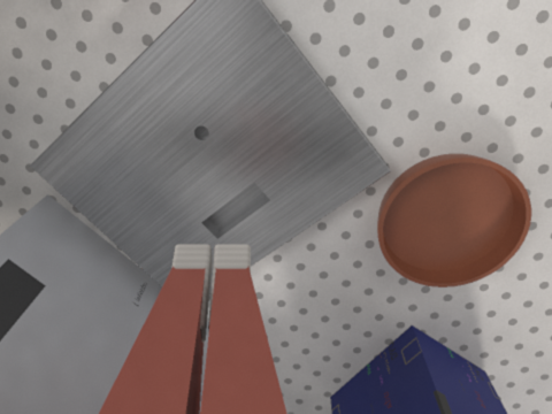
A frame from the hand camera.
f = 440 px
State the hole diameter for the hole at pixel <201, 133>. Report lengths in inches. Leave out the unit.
0.2
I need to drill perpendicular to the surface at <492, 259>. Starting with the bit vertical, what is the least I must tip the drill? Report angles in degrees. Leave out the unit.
79
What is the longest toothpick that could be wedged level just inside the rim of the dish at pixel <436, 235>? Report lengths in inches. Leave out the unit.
1.9
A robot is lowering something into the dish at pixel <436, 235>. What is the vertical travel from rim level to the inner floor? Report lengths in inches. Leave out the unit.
0.3
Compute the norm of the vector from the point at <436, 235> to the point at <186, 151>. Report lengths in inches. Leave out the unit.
3.9
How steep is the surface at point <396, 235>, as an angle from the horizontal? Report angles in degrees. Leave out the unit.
0
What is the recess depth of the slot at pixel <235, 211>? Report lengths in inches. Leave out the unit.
0.3
